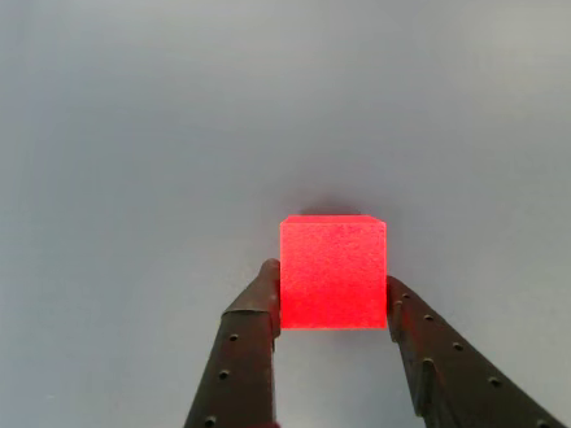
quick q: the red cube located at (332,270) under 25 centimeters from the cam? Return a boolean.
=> true
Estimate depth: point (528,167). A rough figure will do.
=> 14 centimeters
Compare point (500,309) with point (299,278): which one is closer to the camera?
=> point (299,278)
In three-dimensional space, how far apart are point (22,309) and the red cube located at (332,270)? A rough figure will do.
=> 15 centimeters
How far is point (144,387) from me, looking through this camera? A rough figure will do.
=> 16 centimeters
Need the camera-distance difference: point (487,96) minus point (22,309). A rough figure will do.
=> -3 centimeters
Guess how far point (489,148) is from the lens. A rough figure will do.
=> 14 centimeters
